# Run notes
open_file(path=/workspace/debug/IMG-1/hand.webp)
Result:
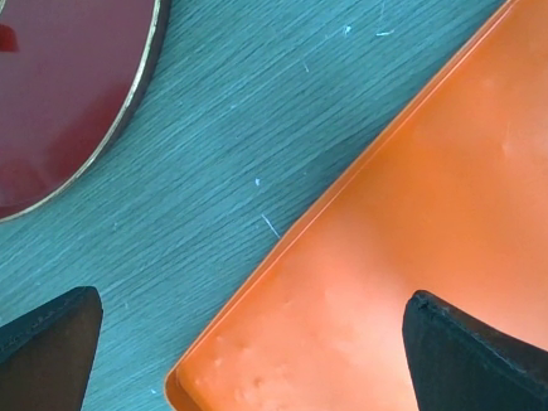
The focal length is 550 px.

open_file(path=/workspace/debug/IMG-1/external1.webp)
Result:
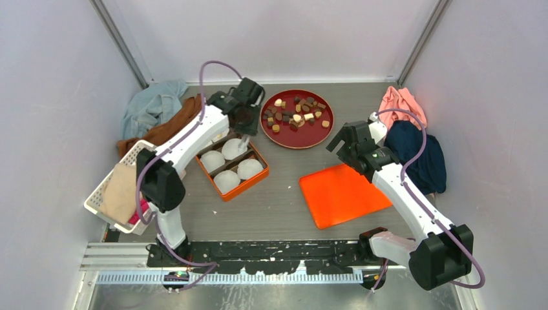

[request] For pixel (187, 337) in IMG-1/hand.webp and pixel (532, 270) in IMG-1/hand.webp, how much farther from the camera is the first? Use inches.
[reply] Close to 2.4 inches.
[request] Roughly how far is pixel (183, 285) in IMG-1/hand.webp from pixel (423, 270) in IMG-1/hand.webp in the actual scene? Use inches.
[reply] The distance is about 5.3 inches.
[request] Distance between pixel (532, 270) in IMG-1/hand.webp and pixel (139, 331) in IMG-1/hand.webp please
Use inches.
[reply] About 8.6 inches, straight-line.
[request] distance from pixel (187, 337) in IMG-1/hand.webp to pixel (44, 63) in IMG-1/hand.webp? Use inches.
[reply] It comes to 7.1 inches.
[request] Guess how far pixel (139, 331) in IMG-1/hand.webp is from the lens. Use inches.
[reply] I'd estimate 12.8 inches.
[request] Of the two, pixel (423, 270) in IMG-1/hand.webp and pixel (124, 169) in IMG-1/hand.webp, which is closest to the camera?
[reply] Pixel (423, 270) in IMG-1/hand.webp is in front.
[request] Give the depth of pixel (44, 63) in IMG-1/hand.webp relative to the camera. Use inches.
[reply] Looks like 12.6 inches.
